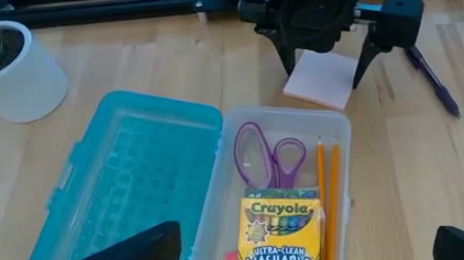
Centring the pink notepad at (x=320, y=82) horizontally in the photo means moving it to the left.
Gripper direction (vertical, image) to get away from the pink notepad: down.
